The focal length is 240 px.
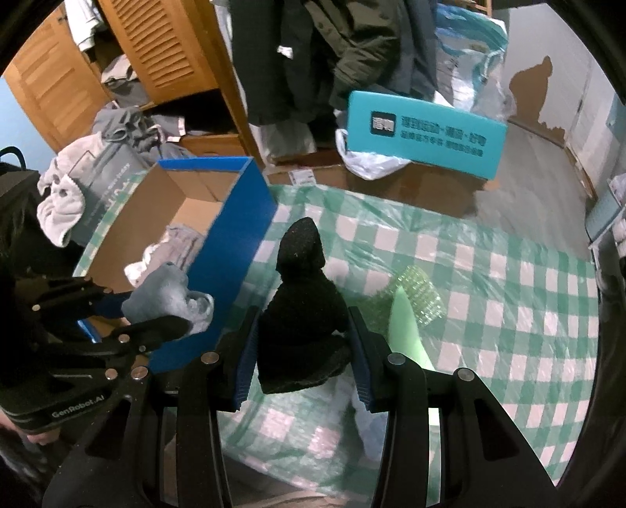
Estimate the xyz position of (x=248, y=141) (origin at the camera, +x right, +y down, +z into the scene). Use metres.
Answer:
(-0.204, -0.414, 0.818)

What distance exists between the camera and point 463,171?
1.349ft

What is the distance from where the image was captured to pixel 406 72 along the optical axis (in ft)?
1.159

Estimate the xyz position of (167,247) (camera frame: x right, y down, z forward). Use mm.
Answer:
(-199, -8, 316)

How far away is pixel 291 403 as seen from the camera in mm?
241

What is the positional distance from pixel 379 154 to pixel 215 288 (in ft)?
1.358

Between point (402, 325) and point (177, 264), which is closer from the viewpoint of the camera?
point (402, 325)

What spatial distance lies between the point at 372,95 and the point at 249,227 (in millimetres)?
347

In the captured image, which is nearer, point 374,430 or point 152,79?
point 374,430

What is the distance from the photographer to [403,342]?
0.242 m

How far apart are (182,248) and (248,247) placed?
0.097 meters

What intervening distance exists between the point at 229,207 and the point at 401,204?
0.233 metres

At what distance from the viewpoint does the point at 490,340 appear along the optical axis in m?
0.230

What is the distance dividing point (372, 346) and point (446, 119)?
0.473 metres

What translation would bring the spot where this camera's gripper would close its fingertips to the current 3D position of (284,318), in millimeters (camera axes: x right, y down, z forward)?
(-10, -6, -20)

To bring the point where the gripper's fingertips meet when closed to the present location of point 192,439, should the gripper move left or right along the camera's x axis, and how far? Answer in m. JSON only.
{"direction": "left", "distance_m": 0.028}

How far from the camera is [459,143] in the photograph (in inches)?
14.82

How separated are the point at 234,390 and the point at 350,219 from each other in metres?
0.300

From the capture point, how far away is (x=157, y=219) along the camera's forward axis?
394 millimetres

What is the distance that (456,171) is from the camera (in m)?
0.434

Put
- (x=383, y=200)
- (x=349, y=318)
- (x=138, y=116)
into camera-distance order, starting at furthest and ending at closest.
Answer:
(x=138, y=116) → (x=383, y=200) → (x=349, y=318)

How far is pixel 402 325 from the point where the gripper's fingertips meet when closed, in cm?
16.6

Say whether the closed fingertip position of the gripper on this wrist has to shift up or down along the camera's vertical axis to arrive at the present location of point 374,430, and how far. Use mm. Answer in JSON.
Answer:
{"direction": "down", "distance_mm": 135}

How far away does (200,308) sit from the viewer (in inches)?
5.48

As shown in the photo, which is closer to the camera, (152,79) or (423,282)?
(423,282)

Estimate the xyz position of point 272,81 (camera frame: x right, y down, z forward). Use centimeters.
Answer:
(-7.4, -41.0, 46.9)

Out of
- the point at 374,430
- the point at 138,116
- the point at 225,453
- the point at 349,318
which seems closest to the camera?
the point at 349,318
